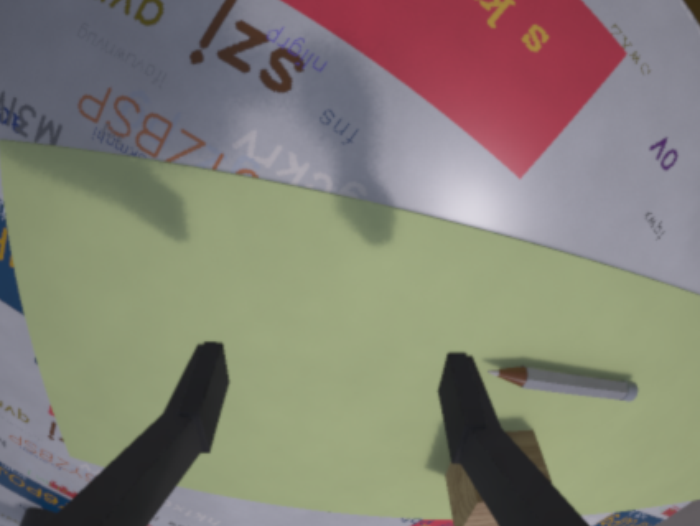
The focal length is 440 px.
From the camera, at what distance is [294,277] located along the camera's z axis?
0.163 meters

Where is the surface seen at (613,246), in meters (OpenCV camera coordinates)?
(0.109, -0.008, 0.160)

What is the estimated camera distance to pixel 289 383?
19.2 centimetres

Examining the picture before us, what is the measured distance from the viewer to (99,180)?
14.1 cm

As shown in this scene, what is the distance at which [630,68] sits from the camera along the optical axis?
123 millimetres

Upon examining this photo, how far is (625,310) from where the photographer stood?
0.575ft

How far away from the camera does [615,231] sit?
0.513 ft

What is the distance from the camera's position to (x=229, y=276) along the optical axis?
163 millimetres

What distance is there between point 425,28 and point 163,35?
0.081 metres

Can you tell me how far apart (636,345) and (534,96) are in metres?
0.139

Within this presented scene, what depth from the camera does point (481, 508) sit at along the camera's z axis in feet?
0.595

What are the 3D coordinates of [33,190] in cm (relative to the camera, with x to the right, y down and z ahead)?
(-12.3, -3.0, 14.1)

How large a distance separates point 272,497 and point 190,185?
0.201 m

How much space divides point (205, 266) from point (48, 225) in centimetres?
7.0
